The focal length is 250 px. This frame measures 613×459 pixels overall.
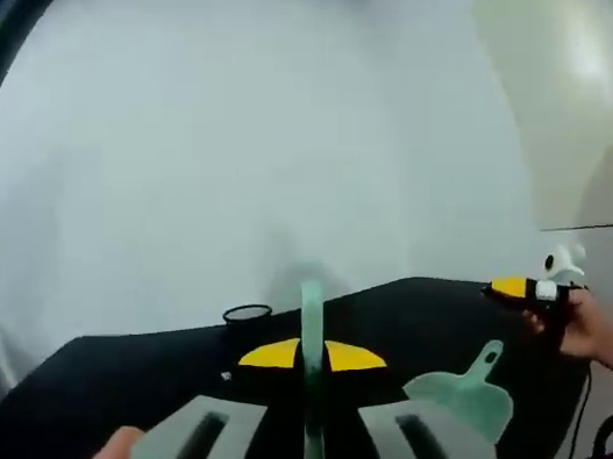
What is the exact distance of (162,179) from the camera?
580 millimetres

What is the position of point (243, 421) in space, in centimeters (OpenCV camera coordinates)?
(-1.7, 5.1, 4.9)

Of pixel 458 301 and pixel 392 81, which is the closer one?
pixel 458 301

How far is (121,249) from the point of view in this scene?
0.528m

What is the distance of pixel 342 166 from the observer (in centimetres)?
79.4

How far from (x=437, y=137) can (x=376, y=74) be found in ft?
1.400

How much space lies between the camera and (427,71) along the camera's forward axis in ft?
2.185

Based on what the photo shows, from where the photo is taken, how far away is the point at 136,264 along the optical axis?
0.545 metres

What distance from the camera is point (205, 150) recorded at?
2.063 ft

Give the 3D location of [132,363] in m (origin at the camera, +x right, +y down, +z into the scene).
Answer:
(-0.359, 0.273, 0.351)

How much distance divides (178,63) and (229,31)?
231 mm

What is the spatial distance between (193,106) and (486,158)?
0.878 m

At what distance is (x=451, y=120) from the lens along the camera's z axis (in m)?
0.636

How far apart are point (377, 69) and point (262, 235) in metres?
0.867

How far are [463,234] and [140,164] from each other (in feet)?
3.243

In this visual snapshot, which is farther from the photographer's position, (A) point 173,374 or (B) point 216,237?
(B) point 216,237

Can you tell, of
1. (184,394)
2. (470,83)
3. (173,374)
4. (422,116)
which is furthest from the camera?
(422,116)

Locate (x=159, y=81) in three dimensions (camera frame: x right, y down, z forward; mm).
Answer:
(-462, -459, 563)

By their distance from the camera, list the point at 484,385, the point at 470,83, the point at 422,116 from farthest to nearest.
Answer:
1. the point at 422,116
2. the point at 470,83
3. the point at 484,385

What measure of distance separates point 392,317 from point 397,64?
36.44 inches

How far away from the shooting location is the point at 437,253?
0.771 m

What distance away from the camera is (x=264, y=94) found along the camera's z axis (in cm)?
69.7

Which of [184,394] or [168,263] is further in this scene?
[168,263]
